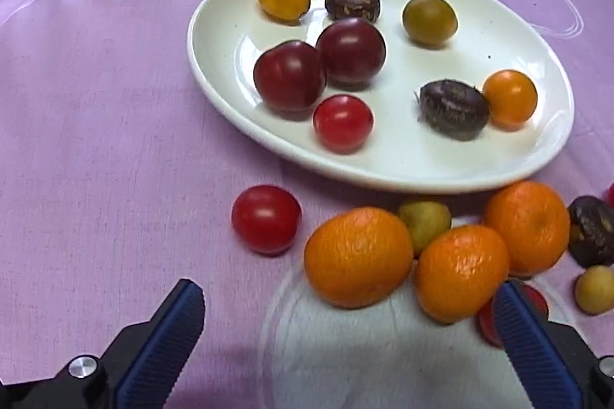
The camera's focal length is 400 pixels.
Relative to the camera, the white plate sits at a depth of 9 inches.
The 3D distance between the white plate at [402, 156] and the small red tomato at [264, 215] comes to 3 inches.
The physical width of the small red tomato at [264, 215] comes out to 1 inch.
